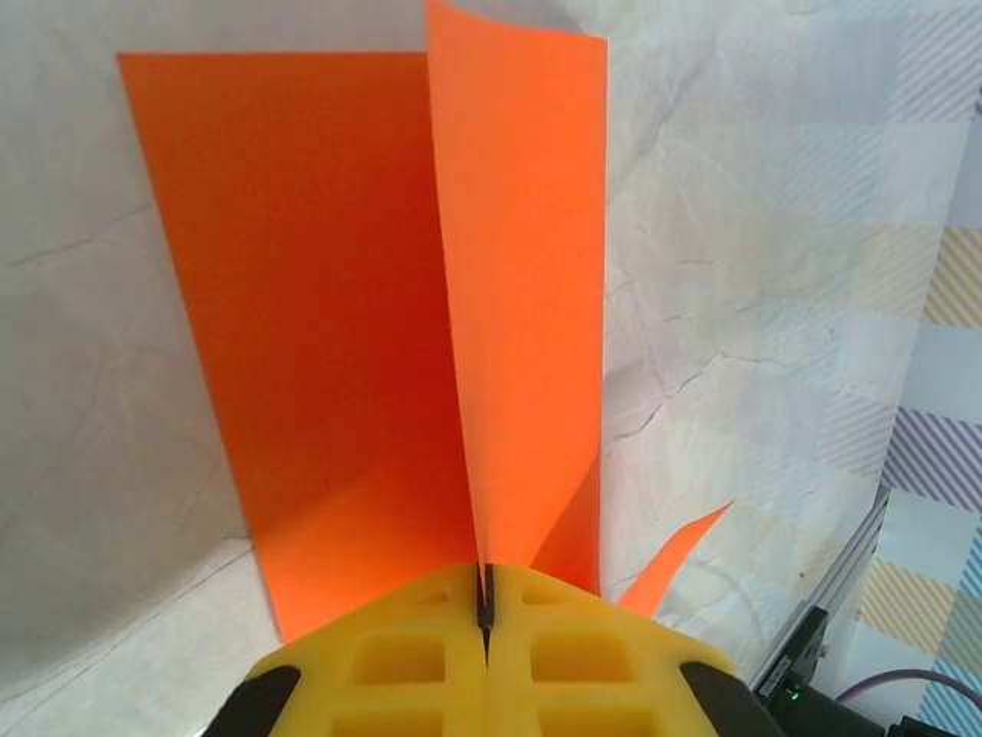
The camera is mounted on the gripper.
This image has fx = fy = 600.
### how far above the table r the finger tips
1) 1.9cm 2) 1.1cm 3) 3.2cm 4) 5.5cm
3) 3.2cm

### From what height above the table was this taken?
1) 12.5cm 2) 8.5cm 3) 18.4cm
2) 8.5cm

